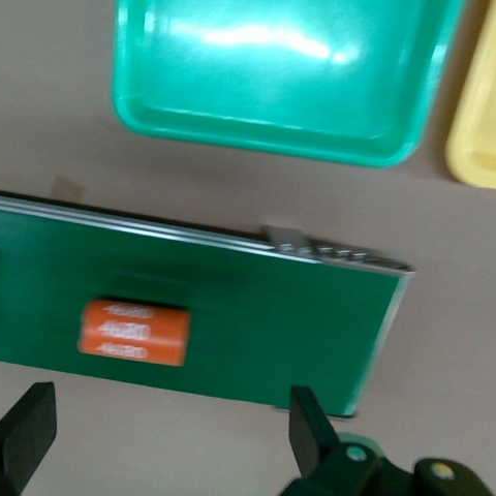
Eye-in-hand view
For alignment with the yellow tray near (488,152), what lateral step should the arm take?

Right by 261 mm.

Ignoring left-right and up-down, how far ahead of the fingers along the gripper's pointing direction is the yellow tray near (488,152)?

195 mm.

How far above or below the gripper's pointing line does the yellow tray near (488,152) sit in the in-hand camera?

Up by 123 mm.

